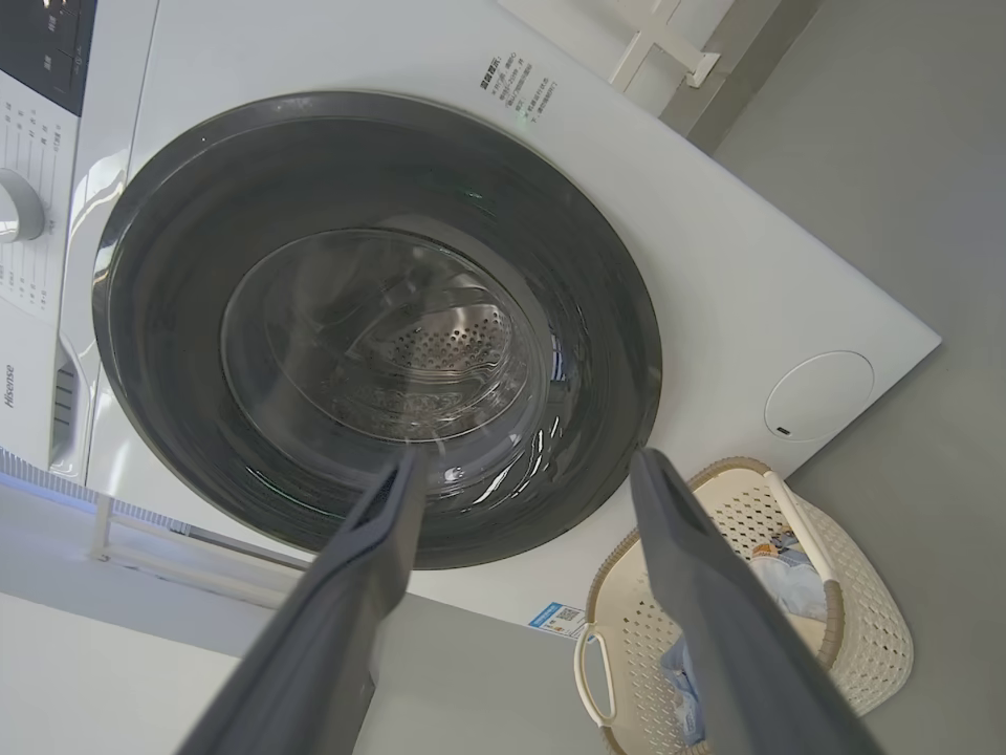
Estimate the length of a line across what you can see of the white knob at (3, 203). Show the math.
Physical span ≈ 5.6 cm
Endpoints: (0, 169), (7, 242)
Span in pixels = √((7 - 0)² + (242 - 169)²) = 73 px
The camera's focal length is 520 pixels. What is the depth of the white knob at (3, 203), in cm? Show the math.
Distance from the camera = focal length × physical span / span in pixels = 520 × 5.6 / 73 = 39.9 cm
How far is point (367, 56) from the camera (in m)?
0.331
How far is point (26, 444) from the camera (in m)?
0.506
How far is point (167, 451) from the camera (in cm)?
47.1
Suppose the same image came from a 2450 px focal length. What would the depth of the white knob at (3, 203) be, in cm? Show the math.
Distance from the camera = focal length × physical span / span in pixels = 2450 × 5.6 / 73 = 187.9 cm
